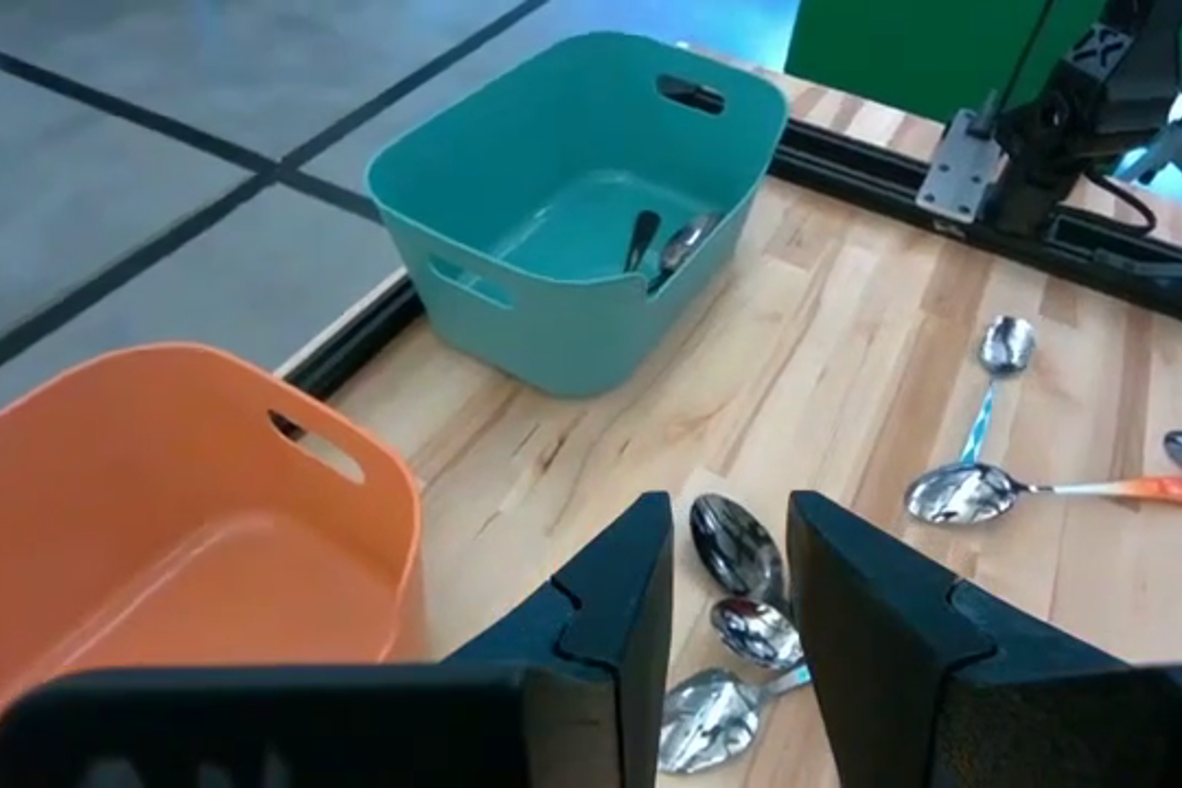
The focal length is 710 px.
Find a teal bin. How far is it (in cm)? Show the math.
Location: (515, 184)
Edges: (427, 309), (783, 97)
Size in the image = sqrt((783 - 427)**2 + (309 - 97)**2) = 414 px
Real size ~ 29.0 cm
Distance = focal length * real size / size in the image = 710 * 29.0 / 414 = 49.7 cm
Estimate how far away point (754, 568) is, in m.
0.380
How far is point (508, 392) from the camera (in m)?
0.466
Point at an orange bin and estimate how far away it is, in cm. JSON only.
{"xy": [174, 543], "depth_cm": 36.7}
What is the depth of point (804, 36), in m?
1.760
